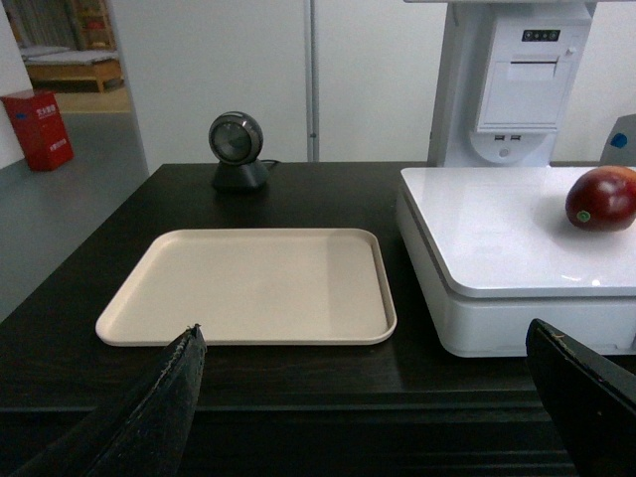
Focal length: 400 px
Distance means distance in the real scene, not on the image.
Let me check the distance from the spot at (144, 375) to the spot at (615, 151). Reply in plain English.
77.1 cm
Estimate the distance between the camera and the spot at (404, 397). Reply in plain English.
It's roughly 34.7 cm from the lens.
Is the spot at (144, 375) set back farther from the camera than the spot at (435, 250)? Answer yes or no.
No
